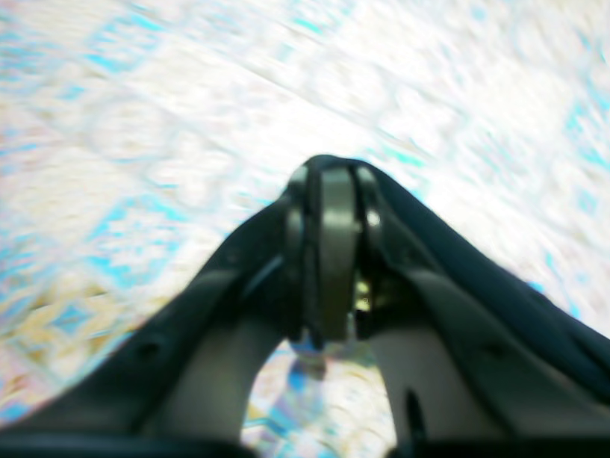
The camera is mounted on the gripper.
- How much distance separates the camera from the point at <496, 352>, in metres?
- 0.062 m.
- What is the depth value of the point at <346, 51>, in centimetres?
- 47.2 cm.
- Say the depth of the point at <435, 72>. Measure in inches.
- 17.7 in.
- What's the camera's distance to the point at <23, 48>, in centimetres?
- 51.4 cm.
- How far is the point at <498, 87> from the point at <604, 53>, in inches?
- 5.6 in.
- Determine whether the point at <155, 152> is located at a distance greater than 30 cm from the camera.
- Yes.
